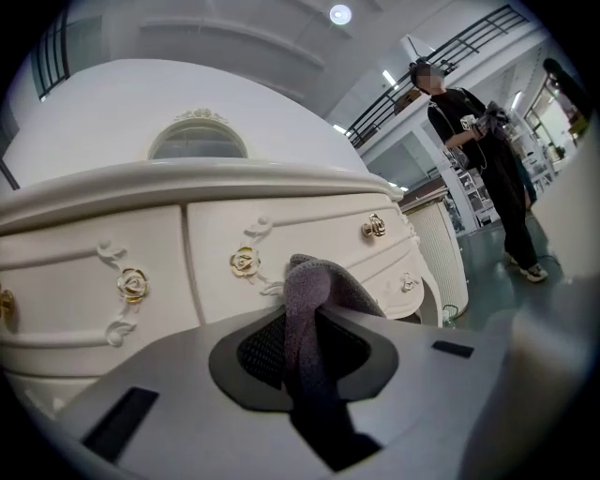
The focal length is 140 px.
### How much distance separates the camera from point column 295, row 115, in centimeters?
Approximately 108.4cm.

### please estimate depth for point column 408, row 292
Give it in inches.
Approximately 7.1in.

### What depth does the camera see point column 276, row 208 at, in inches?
Approximately 5.3in.

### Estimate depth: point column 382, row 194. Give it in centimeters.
Approximately 24.0cm.

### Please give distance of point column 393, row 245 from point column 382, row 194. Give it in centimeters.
Approximately 10.4cm.

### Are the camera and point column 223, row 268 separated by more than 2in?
Yes.

